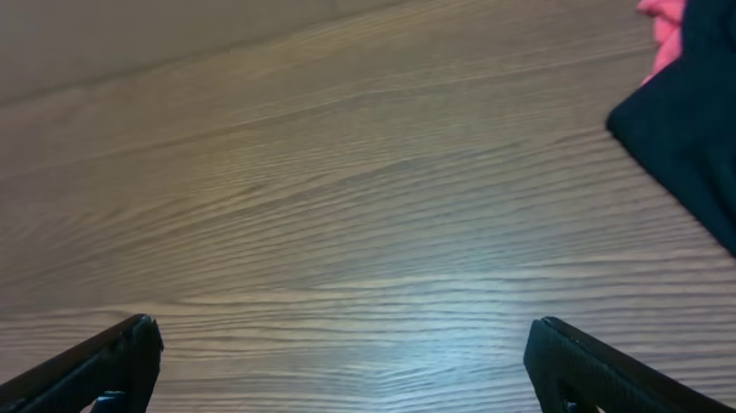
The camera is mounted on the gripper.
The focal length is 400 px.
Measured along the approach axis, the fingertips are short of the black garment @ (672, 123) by 25.0cm.
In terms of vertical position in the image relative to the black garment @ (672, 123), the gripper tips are further down.
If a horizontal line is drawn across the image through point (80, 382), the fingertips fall above it.
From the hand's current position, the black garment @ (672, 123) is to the right.
